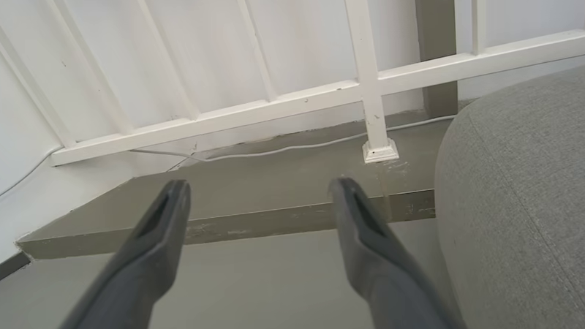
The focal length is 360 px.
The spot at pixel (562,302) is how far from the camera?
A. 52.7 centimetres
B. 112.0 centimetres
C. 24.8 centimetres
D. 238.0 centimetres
C.

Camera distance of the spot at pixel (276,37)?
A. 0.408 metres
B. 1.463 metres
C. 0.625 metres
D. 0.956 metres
D.

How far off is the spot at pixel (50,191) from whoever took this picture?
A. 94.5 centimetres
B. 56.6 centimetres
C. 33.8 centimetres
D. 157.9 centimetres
A.

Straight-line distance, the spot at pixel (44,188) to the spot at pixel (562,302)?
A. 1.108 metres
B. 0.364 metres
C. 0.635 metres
A.

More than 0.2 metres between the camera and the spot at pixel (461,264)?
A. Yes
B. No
A.

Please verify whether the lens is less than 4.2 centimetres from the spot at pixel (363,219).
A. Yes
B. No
B.

